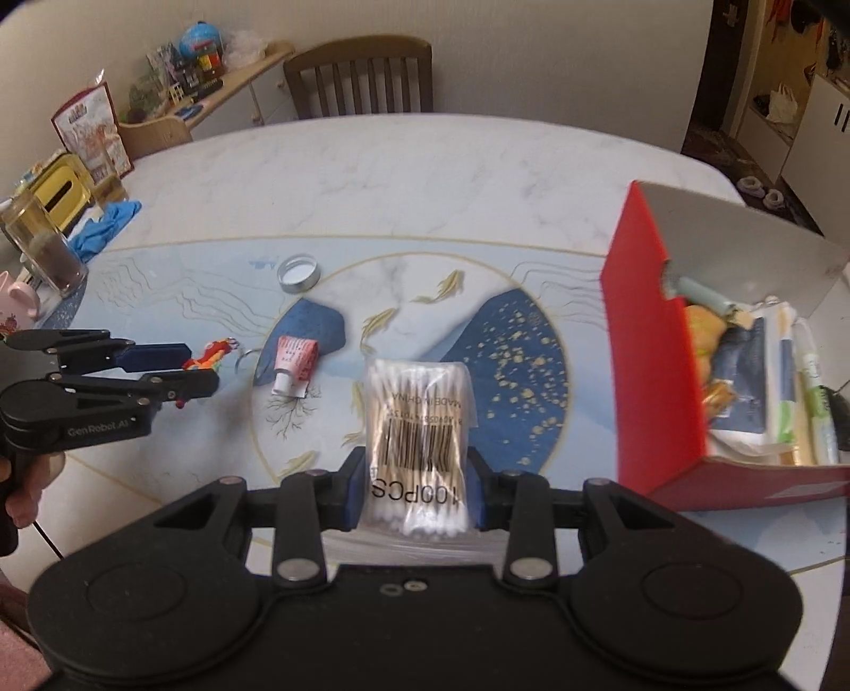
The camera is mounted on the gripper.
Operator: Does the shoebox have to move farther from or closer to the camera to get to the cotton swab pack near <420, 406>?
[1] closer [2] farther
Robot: 1
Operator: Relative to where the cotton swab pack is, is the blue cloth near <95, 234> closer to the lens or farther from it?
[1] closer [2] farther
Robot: 2
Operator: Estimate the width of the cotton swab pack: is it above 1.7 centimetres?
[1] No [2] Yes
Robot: 2
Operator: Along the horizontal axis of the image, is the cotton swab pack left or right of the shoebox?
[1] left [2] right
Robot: 1
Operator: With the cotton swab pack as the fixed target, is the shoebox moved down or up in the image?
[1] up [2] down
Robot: 2
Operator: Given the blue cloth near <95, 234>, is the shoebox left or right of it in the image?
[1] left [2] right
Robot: 2
